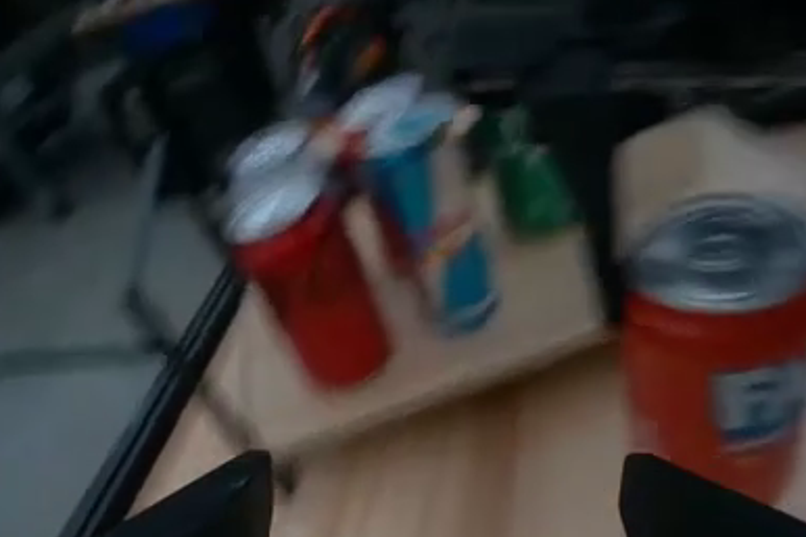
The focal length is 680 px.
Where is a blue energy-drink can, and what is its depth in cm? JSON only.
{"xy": [416, 153], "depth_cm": 35.9}
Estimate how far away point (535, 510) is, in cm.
38.1
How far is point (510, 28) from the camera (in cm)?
19.2
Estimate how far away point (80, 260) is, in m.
3.024
